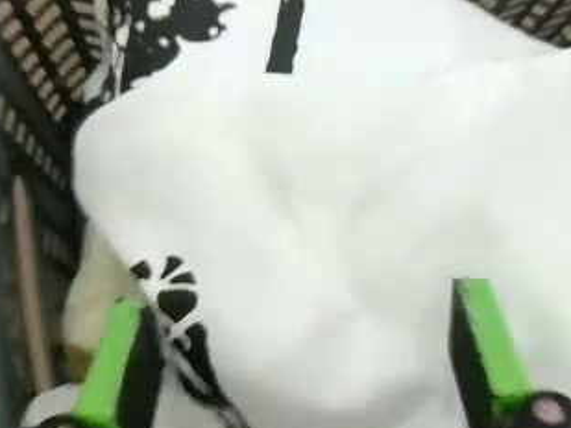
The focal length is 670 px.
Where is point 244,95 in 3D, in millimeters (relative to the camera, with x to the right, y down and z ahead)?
(-10, -29, 163)

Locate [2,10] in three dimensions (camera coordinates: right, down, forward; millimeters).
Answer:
(-96, -66, 204)

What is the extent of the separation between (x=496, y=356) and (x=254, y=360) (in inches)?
1.98

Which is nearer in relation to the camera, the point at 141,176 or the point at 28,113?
the point at 141,176

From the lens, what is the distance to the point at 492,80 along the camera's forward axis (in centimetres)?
17.1

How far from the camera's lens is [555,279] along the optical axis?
143 mm

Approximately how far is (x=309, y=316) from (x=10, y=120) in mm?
130

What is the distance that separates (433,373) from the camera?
135 mm

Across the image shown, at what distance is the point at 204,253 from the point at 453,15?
4.85 inches

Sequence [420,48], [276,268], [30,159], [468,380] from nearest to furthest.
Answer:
[468,380]
[276,268]
[420,48]
[30,159]

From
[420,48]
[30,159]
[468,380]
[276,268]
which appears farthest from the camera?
[30,159]

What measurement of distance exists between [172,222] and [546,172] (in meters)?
0.09

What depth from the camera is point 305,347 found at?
0.14 m

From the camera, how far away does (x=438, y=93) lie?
167 millimetres

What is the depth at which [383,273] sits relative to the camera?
14.6 cm

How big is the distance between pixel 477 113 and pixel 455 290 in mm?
55

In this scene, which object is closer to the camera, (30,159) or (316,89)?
(316,89)

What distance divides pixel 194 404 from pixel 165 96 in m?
0.07

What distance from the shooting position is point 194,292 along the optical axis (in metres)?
0.14

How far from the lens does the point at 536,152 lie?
0.16 metres

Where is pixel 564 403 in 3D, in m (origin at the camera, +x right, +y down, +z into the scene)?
(0.042, 0.030, 0.094)

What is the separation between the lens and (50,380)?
0.695ft
